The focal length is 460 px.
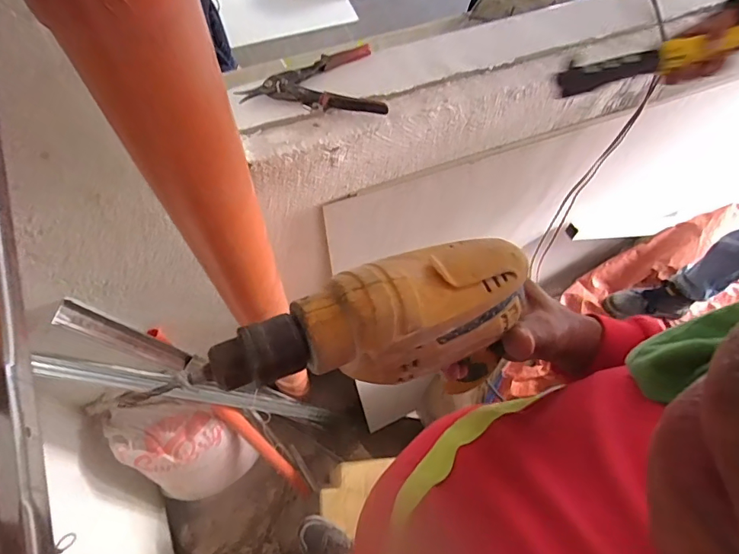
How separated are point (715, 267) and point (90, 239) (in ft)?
4.774

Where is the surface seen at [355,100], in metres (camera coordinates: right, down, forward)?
(-0.022, -0.271, 0.709)

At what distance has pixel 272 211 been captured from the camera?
2.718 ft

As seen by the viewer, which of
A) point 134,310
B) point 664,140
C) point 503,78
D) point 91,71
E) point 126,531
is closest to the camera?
point 91,71

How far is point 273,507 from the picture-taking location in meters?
1.720

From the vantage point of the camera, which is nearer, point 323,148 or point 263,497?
point 323,148

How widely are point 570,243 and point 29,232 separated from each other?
1304 mm

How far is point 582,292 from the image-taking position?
4.837 ft

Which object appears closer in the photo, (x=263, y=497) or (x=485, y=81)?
(x=485, y=81)

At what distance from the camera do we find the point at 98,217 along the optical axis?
25.95 inches

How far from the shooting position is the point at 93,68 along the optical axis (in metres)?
0.335

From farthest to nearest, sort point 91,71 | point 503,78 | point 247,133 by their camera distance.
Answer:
point 503,78
point 247,133
point 91,71

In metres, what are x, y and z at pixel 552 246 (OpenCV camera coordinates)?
(0.550, -0.090, 1.392)

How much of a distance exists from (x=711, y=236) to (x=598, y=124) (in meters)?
0.775

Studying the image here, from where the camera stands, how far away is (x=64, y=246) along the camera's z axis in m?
0.681

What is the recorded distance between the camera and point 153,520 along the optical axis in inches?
61.05

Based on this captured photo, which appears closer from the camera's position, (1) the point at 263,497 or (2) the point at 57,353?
(2) the point at 57,353

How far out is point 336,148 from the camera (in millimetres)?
744

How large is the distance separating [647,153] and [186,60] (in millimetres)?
1204

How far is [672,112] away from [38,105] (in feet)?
3.895

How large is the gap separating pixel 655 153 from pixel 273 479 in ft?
5.400

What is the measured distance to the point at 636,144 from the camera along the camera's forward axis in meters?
1.131

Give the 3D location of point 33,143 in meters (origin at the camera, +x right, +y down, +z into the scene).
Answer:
(-0.374, -0.149, 0.515)
